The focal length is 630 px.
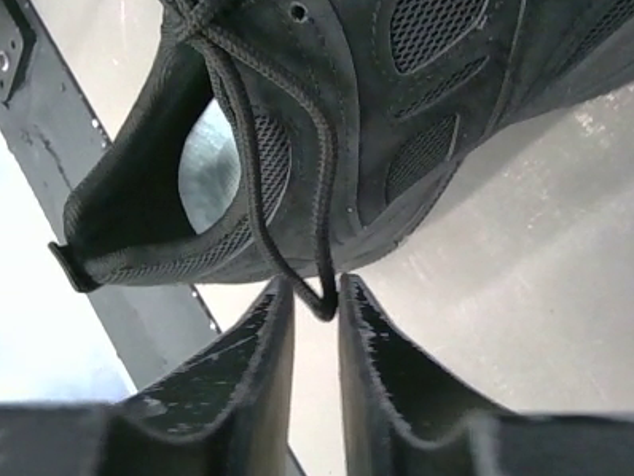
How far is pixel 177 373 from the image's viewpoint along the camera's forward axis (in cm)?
9.0

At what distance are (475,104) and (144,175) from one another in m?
0.12

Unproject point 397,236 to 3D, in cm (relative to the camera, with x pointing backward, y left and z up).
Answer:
(-23.0, -3.0, 0.1)

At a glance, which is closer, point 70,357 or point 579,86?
point 579,86

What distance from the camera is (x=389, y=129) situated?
0.15 meters

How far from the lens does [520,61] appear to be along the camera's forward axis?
0.14 meters

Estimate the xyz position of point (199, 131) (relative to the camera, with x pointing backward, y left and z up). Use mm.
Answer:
(-226, 42, 39)

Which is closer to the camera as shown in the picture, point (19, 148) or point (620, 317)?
point (620, 317)

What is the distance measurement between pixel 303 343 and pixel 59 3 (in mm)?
263

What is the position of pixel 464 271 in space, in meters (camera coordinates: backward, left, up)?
(-0.239, -0.056, -0.013)

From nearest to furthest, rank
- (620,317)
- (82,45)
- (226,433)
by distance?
(226,433) → (620,317) → (82,45)

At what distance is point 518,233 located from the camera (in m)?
0.22

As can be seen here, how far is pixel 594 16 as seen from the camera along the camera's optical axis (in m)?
0.14

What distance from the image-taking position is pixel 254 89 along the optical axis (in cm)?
14.0

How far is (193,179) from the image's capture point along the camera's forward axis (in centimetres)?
24.0

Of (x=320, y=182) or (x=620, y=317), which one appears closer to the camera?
(x=320, y=182)

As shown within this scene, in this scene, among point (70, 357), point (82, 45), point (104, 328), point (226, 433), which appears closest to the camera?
point (226, 433)

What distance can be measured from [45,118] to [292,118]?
34.9cm

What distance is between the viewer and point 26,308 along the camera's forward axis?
55.2 cm

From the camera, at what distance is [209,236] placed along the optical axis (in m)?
0.19

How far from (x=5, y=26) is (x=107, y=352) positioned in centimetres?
24.1

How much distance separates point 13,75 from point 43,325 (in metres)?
0.21

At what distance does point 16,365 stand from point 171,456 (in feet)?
2.11
